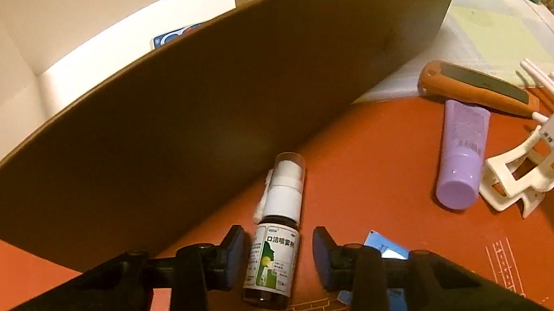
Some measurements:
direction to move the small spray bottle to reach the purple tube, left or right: right
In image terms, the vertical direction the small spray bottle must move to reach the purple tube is up.
